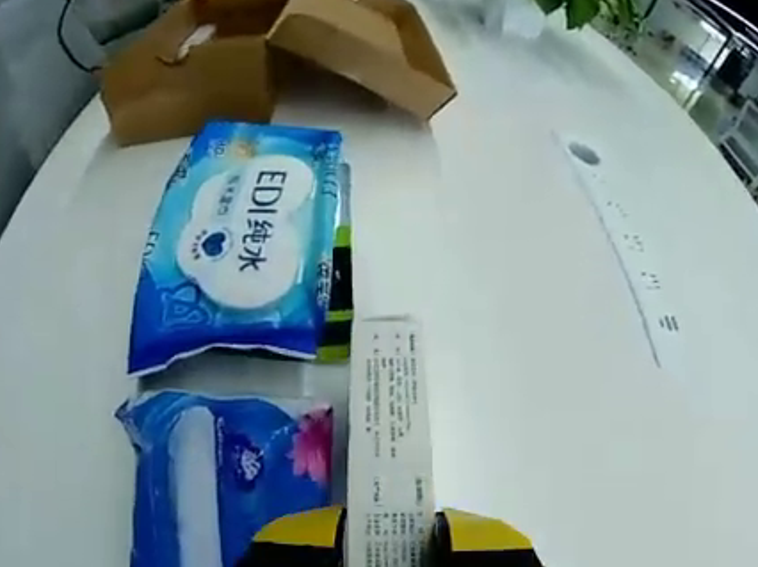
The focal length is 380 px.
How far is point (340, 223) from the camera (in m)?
0.240
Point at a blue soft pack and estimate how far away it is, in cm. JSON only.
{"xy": [235, 276], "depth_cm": 17.9}
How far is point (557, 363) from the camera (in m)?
0.224
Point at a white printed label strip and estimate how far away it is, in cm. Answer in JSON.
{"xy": [388, 445], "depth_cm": 12.2}
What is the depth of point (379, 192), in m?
0.263
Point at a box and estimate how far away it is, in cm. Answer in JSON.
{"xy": [401, 63], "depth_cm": 23.4}
